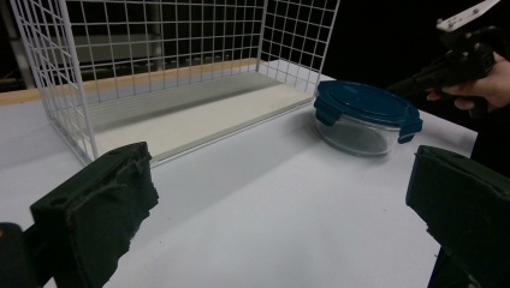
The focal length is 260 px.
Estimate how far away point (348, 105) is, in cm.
35.7
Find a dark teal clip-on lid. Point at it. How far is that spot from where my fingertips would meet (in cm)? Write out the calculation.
Where the fingertips would meet: at (277, 161), depth ≈ 11.4 cm
Dark teal clip-on lid: at (359, 100), depth ≈ 37.7 cm
Ahead = object depth - fingertip depth = 37.7 - 11.4 = 26.3 cm
Right of the fingertips ≈ 14.1 cm
Down from the fingertips ≈ -7.1 cm
Distance = √(ahead² + right² + down²) = √(26.3² + 14.1² + (-7.1)²) = 30.7 cm
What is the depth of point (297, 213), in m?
0.266
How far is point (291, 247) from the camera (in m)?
0.230
